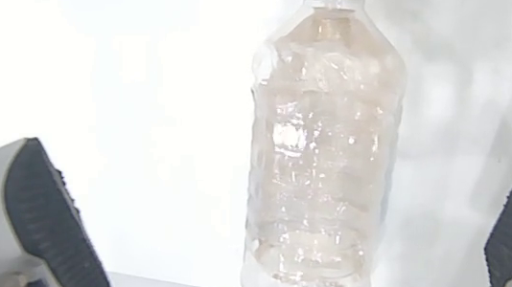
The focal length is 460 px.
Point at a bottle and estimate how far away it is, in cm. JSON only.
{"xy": [330, 79], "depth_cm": 18.0}
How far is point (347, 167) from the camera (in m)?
0.20
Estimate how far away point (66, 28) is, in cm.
24.9
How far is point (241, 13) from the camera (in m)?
0.23
